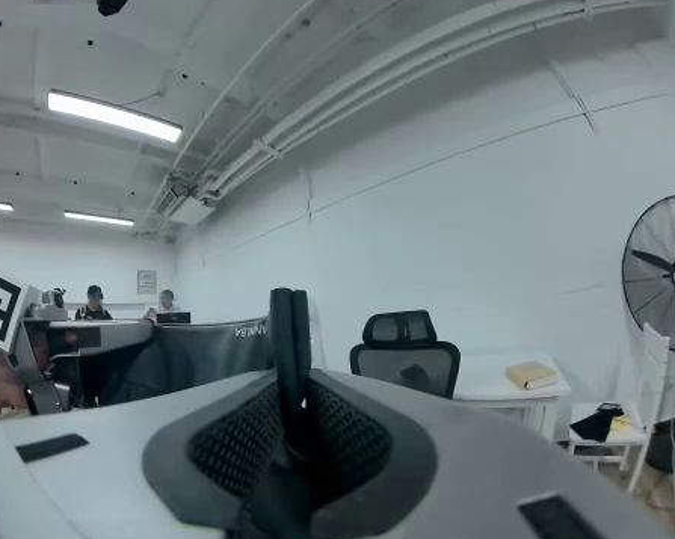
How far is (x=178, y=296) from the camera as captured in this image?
5031mm

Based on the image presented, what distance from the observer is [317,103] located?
1609 millimetres

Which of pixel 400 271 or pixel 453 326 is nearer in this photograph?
pixel 453 326

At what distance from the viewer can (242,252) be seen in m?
3.204

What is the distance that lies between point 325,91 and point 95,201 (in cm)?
506.1

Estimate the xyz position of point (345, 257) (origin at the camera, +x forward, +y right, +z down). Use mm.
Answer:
(2158, 73, -114)

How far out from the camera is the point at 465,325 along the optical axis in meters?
1.543

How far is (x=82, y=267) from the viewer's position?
127.62 inches

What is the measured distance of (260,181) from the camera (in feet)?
9.886

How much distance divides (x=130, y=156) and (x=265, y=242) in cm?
258.5

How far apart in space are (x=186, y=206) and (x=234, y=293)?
5.651 ft

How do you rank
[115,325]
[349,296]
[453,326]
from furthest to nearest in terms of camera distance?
[349,296], [453,326], [115,325]

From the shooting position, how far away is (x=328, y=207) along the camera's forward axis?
2290mm

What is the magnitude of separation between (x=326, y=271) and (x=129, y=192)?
4253 millimetres

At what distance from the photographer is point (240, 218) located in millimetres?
3281

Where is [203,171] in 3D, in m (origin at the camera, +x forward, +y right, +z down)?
(2.861, -1.969, -1.490)

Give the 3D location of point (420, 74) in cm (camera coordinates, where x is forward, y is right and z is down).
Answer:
(137.0, 67.4, -141.8)

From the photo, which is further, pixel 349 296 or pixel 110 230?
pixel 110 230

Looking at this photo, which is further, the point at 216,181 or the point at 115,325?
the point at 216,181

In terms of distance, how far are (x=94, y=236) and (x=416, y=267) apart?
6.522 metres

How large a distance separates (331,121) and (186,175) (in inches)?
105.41

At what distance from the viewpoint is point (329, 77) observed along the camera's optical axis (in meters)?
2.090

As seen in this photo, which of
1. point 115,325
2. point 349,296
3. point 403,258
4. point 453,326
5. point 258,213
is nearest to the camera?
point 115,325
